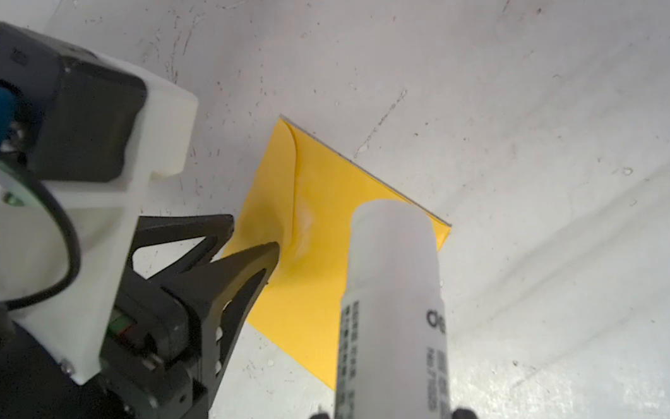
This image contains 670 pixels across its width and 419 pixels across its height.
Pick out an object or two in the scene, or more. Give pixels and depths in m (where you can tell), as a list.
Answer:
- glue stick (396, 323)
- envelope (314, 229): 0.241 m

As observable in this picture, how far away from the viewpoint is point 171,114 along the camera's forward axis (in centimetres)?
13.7

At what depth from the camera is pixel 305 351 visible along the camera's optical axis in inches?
9.90

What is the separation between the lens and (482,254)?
203 mm

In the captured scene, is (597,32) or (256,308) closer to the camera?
(597,32)

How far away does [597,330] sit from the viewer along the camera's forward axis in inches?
7.24

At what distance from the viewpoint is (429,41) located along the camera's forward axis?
0.665 feet

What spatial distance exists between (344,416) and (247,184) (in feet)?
0.62

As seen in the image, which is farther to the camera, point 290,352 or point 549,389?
point 290,352

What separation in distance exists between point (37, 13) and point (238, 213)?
20.0 centimetres

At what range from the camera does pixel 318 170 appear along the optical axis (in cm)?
23.6

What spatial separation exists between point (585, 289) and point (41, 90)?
0.21 metres

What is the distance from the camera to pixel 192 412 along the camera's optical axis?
0.582 ft

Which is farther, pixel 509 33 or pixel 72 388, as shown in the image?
pixel 509 33

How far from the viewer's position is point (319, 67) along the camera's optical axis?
0.23 m

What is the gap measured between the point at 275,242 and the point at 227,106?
0.08m

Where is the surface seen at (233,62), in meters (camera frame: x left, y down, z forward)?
(0.057, -0.080, 0.252)

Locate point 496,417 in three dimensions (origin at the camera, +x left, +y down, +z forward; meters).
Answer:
(-0.082, 0.097, 0.208)
